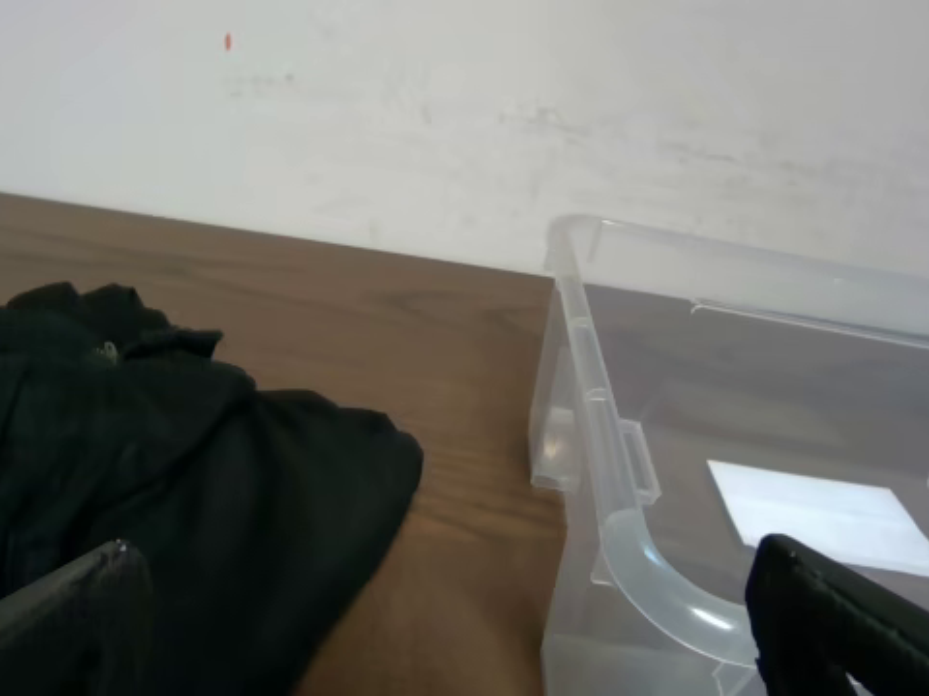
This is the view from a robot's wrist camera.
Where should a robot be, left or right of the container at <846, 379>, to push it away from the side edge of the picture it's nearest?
Right.
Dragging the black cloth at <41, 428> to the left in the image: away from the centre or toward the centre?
Away from the centre.
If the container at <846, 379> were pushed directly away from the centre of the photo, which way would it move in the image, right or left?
Right.
